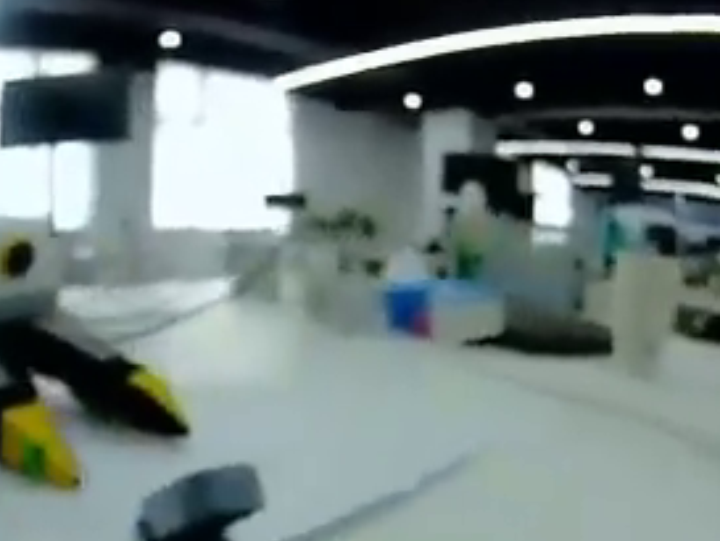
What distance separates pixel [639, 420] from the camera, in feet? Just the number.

1.3

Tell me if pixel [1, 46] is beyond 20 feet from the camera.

no

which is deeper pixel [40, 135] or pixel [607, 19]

pixel [607, 19]

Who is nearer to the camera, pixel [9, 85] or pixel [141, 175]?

pixel [9, 85]

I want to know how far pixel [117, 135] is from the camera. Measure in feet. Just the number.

7.0

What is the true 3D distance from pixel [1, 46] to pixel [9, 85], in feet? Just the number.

8.0

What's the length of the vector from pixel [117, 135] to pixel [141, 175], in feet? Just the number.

8.5

